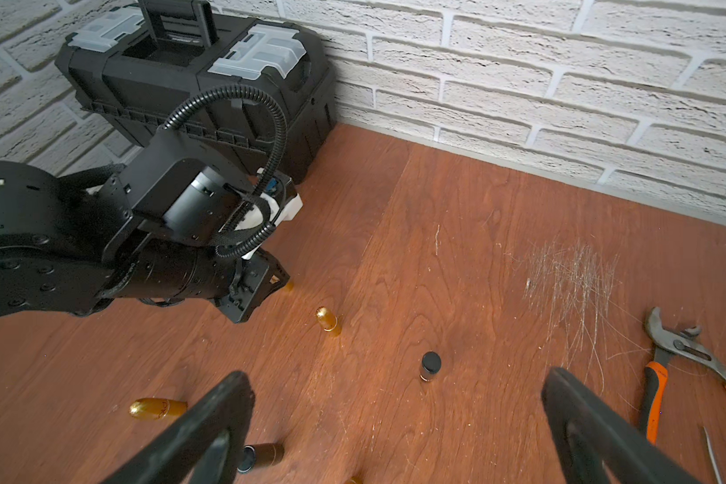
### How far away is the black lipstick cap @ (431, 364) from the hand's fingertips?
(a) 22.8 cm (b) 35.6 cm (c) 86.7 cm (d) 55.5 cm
a

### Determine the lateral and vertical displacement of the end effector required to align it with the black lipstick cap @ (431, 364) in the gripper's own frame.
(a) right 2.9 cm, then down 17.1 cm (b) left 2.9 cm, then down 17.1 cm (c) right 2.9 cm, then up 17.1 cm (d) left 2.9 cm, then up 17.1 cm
a

